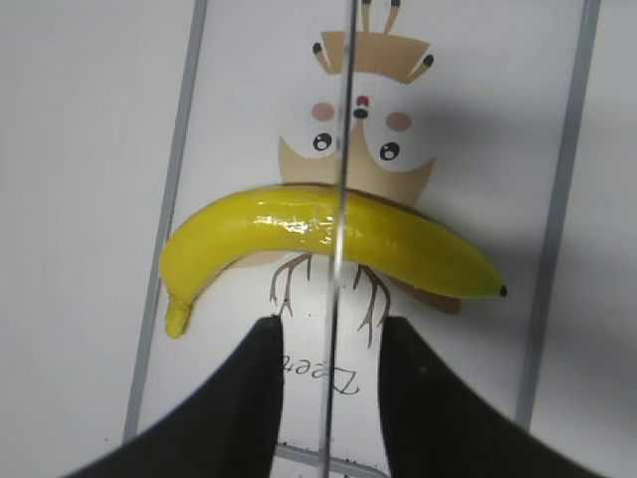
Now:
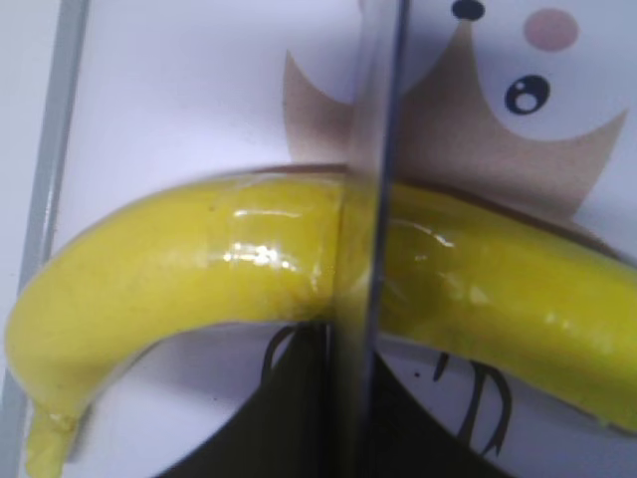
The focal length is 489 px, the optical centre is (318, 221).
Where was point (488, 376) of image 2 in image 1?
[378, 286]
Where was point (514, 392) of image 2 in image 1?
[390, 292]
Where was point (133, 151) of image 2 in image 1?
[213, 183]
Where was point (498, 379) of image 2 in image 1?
[383, 288]
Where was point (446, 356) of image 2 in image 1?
[358, 274]
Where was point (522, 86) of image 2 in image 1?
[386, 147]
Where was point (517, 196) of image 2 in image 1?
[387, 198]
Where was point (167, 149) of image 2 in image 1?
[227, 181]
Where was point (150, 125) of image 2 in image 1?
[220, 171]
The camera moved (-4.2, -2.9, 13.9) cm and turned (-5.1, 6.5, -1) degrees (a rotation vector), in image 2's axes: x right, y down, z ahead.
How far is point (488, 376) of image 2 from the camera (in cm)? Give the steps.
Same point in image 1: (378, 286)
Lens distortion: small
Without the rotation = (378, 286) rotated by (5.1, -6.5, 1) degrees = (321, 242)
Parallax in x = 321 − 488 = -167 px
Pixels from centre = 321 − 318 = 3 px
Depth = (focal length × move right − pixels from centre × move ahead) ÷ parallax = (489 × (-4.2) − 3 × 13.9) ÷ (-167) = (-2053.8 − 41.7) ÷ (-167) = -2095.5 ÷ (-167) = 12.5 cm
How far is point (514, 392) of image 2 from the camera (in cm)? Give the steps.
Same point in image 1: (390, 292)
Lens distortion: small
Without the rotation = (390, 292) rotated by (5.1, -6.5, 1) degrees = (333, 248)
Parallax in x = 333 − 514 = -181 px
Pixels from centre = 333 − 318 = 15 px
Depth = (focal length × move right − pixels from centre × move ahead) ÷ parallax = (489 × (-4.2) − 15 × 13.9) ÷ (-181) = (-2053.8 − 208.5) ÷ (-181) = -2262.3 ÷ (-181) = 12.5 cm
